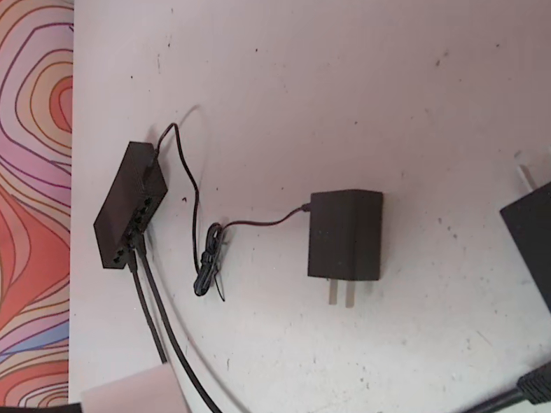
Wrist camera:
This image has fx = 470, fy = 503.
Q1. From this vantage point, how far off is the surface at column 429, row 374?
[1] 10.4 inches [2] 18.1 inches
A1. 1

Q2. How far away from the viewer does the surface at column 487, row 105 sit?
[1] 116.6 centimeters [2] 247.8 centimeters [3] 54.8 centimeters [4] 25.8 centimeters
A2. 4

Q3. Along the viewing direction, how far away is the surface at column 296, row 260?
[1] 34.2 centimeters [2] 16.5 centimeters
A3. 1

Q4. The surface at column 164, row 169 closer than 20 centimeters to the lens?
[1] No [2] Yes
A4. 1

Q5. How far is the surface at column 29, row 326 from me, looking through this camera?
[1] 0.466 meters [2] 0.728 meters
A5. 2

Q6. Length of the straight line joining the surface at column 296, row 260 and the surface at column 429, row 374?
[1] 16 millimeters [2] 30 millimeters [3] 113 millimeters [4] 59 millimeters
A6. 3

